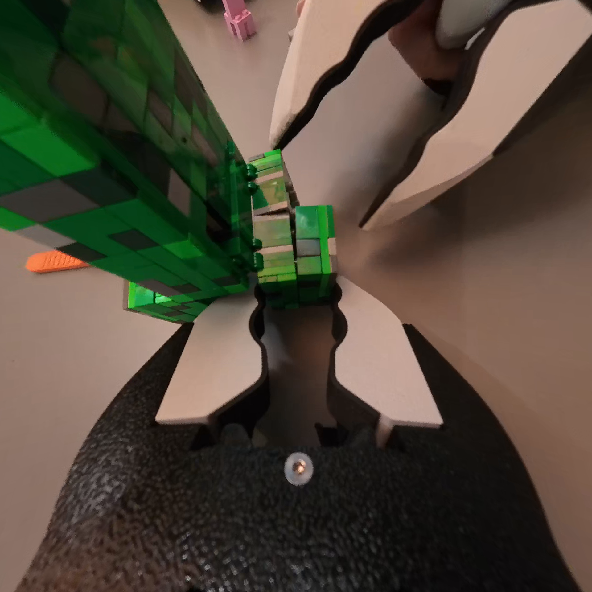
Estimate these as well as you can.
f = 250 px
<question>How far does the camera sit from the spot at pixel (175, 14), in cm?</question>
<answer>About 27.2 centimetres.</answer>
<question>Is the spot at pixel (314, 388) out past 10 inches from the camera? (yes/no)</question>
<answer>no</answer>
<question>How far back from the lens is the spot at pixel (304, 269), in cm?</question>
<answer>It's roughly 9.9 centimetres from the lens.</answer>
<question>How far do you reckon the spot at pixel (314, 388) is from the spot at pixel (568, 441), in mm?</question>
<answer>Roughly 110 millimetres.</answer>
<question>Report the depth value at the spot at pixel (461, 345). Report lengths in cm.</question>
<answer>Estimated at 12.5 centimetres.</answer>
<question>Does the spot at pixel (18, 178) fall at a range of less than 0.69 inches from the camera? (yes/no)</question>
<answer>no</answer>
